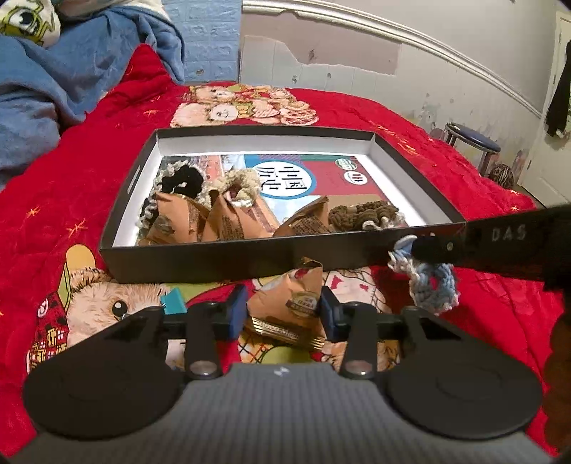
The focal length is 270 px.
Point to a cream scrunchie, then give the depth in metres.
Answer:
[243, 183], 0.252 metres

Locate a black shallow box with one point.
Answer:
(228, 256)

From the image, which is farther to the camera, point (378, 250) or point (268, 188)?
point (268, 188)

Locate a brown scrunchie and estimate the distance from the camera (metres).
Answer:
(364, 214), 0.212 metres

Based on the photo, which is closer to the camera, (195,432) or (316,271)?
(195,432)

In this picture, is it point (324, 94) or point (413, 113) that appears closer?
point (324, 94)

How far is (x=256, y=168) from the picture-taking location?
311 millimetres

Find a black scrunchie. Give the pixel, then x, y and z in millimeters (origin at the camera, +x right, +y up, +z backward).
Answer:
[182, 180], at (-85, 39, -214)

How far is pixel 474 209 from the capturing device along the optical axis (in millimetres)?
313

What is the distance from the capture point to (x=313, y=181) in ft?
0.995

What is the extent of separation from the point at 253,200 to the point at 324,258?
0.092 m

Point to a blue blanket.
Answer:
(53, 85)

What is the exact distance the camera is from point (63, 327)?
0.132 metres

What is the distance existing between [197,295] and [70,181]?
245 mm

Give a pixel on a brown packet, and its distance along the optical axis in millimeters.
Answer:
(289, 303), 140 millimeters

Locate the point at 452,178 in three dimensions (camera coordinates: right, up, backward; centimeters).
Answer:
(29.0, 8.2, -38.1)

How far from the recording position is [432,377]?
0.050 meters

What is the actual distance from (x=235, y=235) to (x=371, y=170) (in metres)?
0.240

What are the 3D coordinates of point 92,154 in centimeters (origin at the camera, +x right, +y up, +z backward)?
(-28.4, 10.9, -31.3)

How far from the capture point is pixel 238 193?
259 mm

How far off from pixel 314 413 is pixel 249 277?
0.151 metres

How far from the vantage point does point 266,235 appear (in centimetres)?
20.4

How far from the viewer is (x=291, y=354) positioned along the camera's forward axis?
15.0 cm
